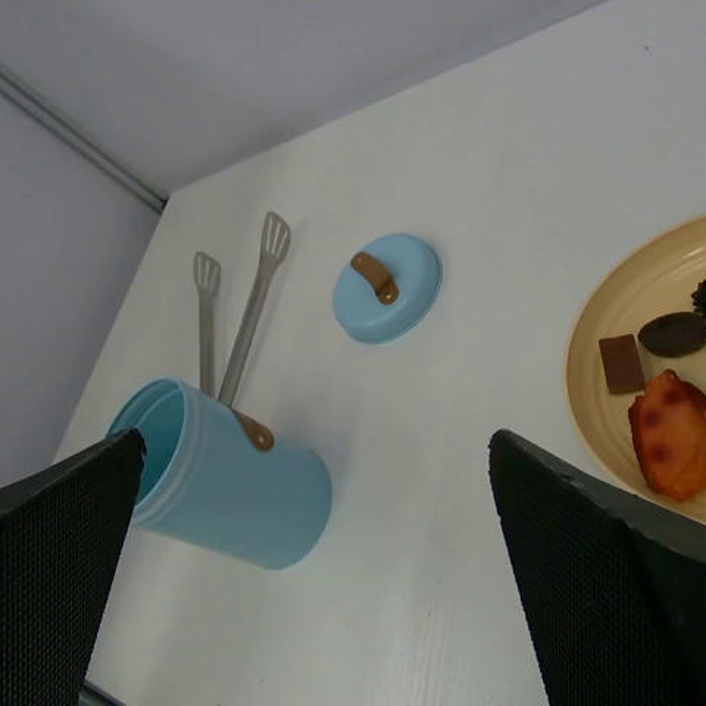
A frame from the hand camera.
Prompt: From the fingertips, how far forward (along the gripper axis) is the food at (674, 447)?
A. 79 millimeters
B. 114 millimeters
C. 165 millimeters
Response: A. 79 millimeters

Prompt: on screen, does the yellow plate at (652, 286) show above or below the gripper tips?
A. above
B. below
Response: A. above

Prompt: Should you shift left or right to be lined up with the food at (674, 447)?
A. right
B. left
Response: A. right

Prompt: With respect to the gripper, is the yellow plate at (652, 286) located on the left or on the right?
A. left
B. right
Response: B. right

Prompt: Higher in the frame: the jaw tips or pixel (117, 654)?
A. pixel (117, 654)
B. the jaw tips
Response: B. the jaw tips

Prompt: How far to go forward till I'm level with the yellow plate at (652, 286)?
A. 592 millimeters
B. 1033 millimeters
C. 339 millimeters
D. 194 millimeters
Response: D. 194 millimeters

